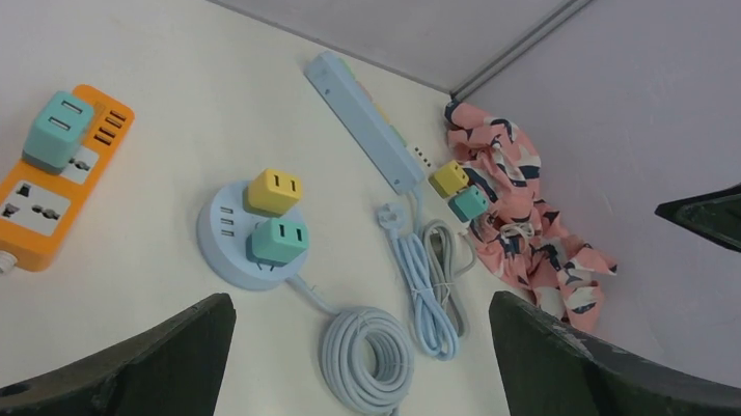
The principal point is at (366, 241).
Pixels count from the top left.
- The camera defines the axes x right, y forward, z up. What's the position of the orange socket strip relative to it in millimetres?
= -225, 300, -1
